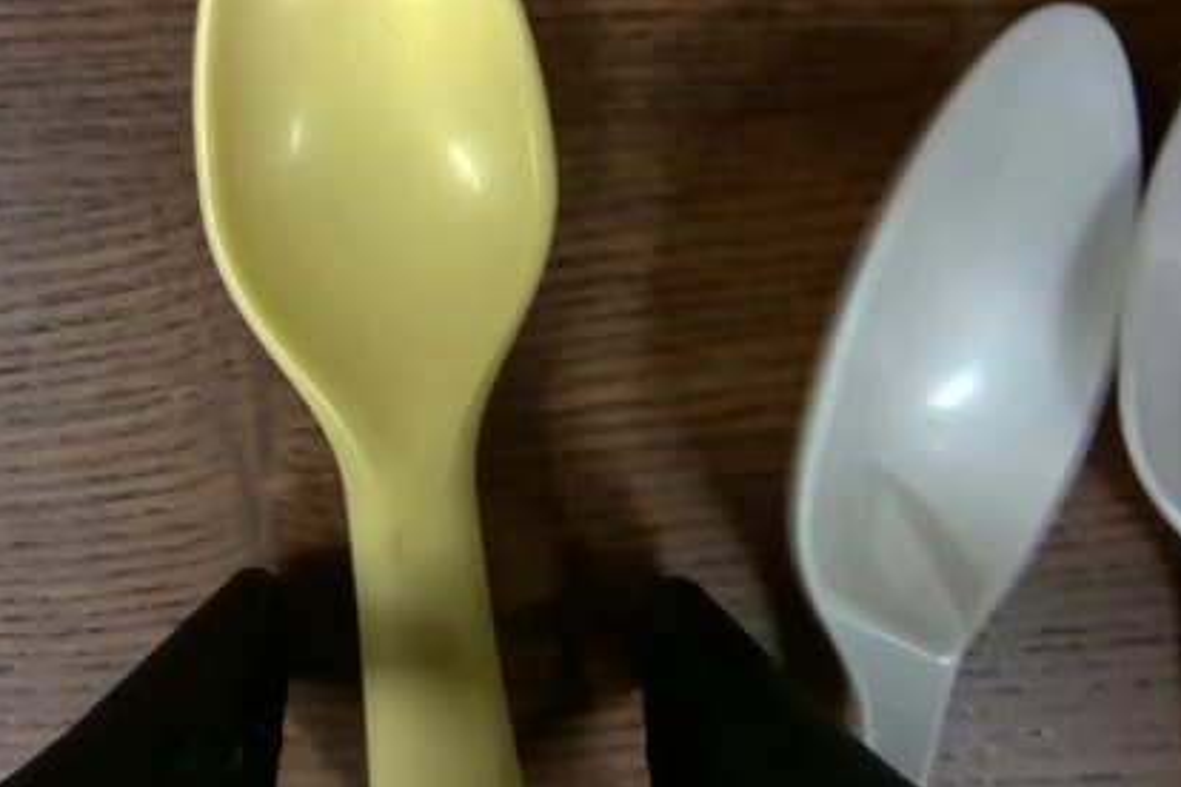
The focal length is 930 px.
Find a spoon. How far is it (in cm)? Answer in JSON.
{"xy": [968, 349], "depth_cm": 9.0}
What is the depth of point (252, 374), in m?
0.10
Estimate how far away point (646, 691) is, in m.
0.09
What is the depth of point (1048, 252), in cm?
8.8
